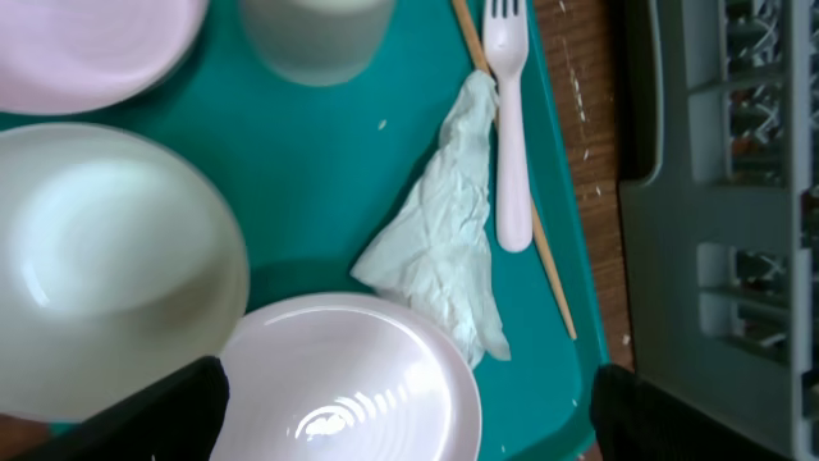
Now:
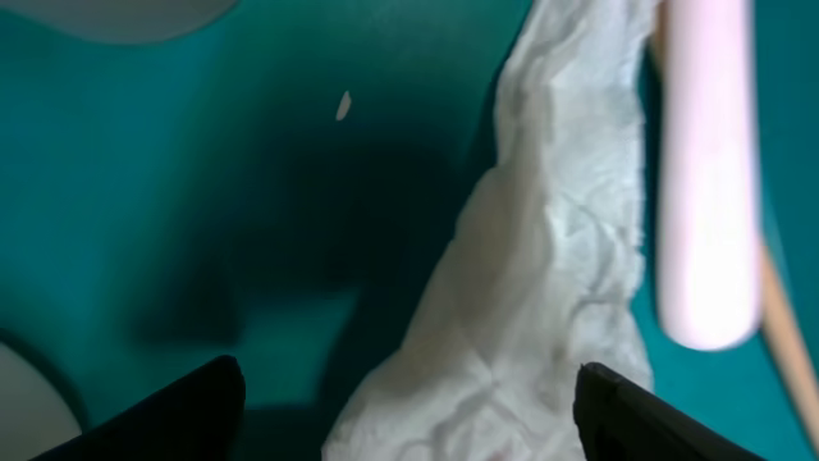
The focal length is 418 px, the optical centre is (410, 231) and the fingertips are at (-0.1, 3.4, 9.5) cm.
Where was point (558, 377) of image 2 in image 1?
[454, 248]
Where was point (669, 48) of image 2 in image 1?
[499, 124]
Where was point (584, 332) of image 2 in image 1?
[465, 230]
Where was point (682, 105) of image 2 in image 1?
[503, 145]
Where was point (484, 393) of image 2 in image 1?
[424, 250]
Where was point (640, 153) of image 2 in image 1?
[489, 160]
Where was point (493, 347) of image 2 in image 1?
[430, 230]
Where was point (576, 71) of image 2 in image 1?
[468, 126]
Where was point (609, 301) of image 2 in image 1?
[476, 220]
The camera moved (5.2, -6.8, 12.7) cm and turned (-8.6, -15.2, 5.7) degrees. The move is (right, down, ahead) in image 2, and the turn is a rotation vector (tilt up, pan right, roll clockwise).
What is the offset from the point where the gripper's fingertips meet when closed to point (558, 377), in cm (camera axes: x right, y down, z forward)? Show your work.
In image 1: (454, 248)
Lens distortion: small
Without the rotation = (454, 248) rotated by (8.6, 15.2, -5.7) degrees = (571, 173)
Shift in y = 173 - 377 = -204 px
Pixels from centre = 173 - 231 = -58 px
Depth = (focal length × move down - pixels from centre × move ahead) / shift = (418 × (-6.8) - (-58) × 12.7) / (-204) = (-2842.4 - (-736.6)) / (-204) = -2105.8 / (-204) = 10.3 cm
Right of the camera = (x - centre x) × depth / focal length = (558 - 410) × 10.3 / 418 = 3.6 cm
Down from the camera = (y - centre y) × depth / focal length = (377 - 231) × 10.3 / 418 = 3.6 cm
From the fingertips = (right, down, depth) - fingertips = (3.6, 3.6, 10.3) - (-0.1, 3.4, 9.5) = (3.7, 0.2, 0.8) cm
Between the fingers? maybe
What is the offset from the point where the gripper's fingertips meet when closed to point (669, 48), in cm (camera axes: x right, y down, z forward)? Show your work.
In image 1: (499, 124)
Lens distortion: small
Without the rotation = (499, 124) rotated by (8.6, 15.2, -5.7) degrees = (617, 23)
Shift in x = 617 - 669 = -52 px
Pixels from centre = 617 - 410 = 207 px
Depth = (focal length × move right - pixels from centre × move ahead) / shift = (418 × 5.2 - 207 × 12.7) / (-52) = (2173.6 - 2628.9) / (-52) = -455.3 / (-52) = 8.8 cm
Right of the camera ≈ 5.6 cm
Down from the camera ≈ -4.0 cm
From the fingertips = (right, down, depth) - fingertips = (5.6, -4.0, 8.8) - (-0.1, 3.4, 9.5) = (5.7, -7.4, -0.7) cm
Between the fingers? no
